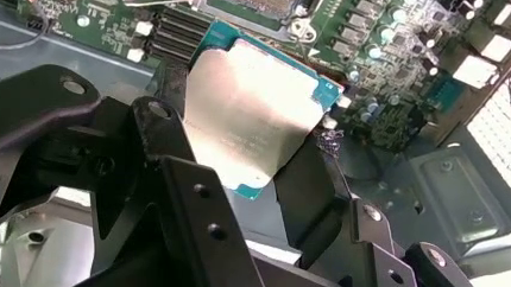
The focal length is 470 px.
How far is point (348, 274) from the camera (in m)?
0.10
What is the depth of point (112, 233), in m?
0.10
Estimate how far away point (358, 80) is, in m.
0.33
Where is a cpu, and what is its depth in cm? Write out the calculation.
Position in the image: (252, 104)
Edge pixels: (185, 81), (300, 146)
Span in the image = sqrt((300 - 185)**2 + (146 - 81)**2) = 132 px
Actual span ~ 4.1 cm
Depth = focal length * actual span / span in the image = 470 * 4.1 / 132 = 14.6 cm
